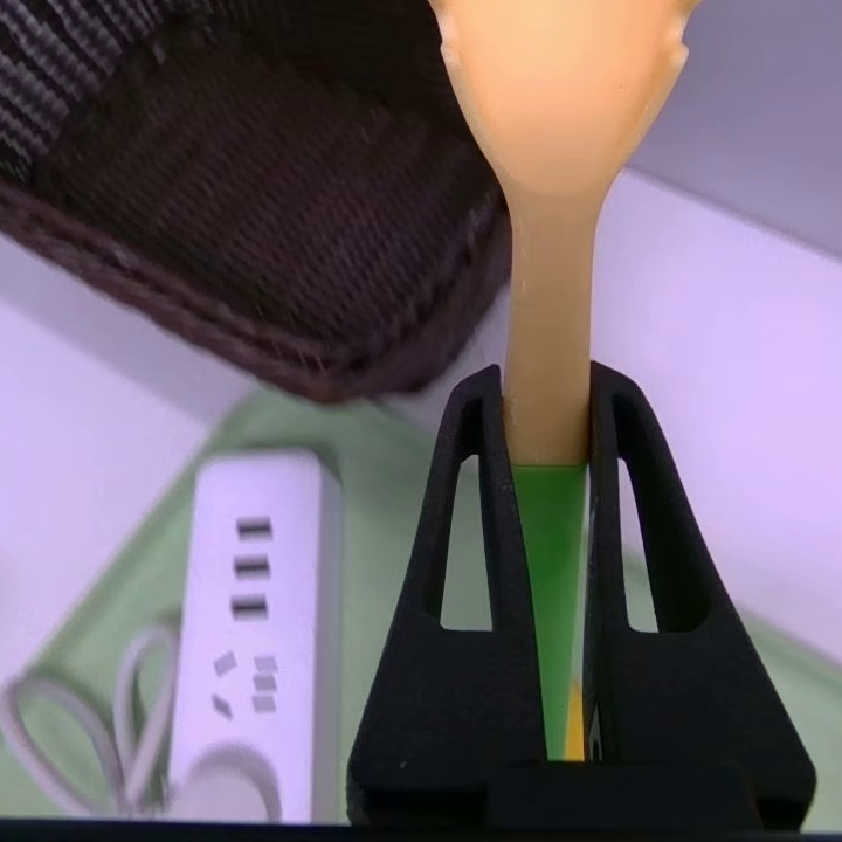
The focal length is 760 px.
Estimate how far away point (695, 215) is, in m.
0.35
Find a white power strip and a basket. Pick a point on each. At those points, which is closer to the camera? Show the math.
White power strip: pixel (254, 746), depth ≈ 24.4 cm
Basket: pixel (216, 147), depth ≈ 37.8 cm
Compare the depths: 24.4 < 37.8
Closer to the camera: white power strip
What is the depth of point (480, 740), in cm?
6.7
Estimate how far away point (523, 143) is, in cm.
9.4
